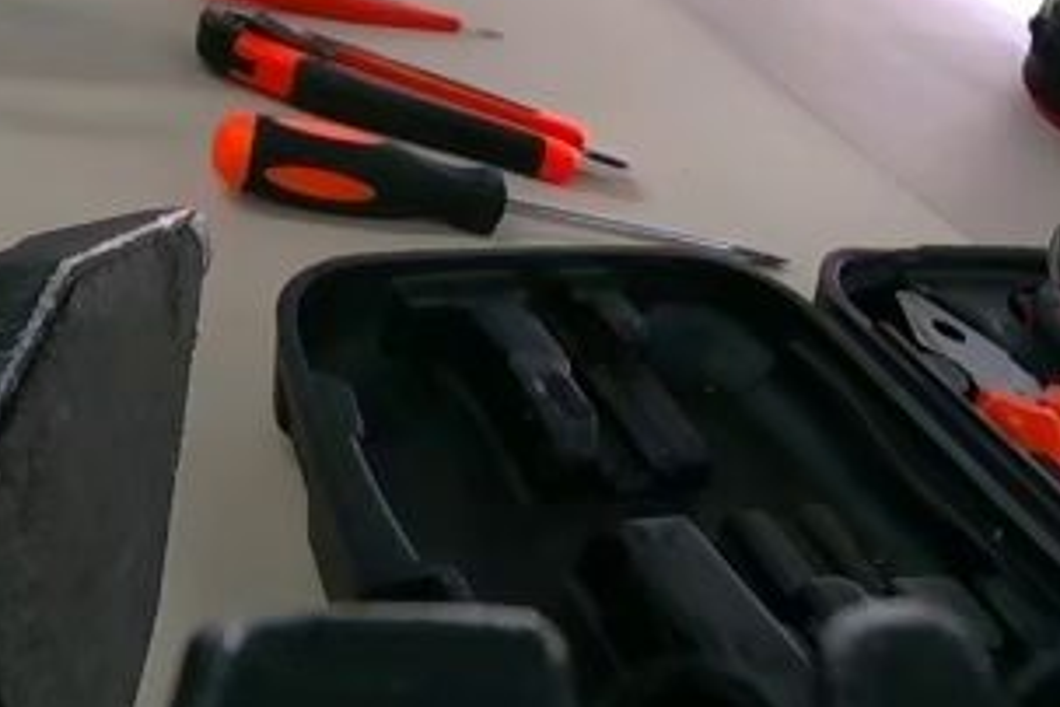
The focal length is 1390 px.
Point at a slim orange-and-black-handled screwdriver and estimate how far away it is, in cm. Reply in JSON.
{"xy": [299, 162], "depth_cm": 40.8}
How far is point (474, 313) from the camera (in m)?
0.335
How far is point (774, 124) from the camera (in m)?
0.601
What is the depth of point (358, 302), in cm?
33.3
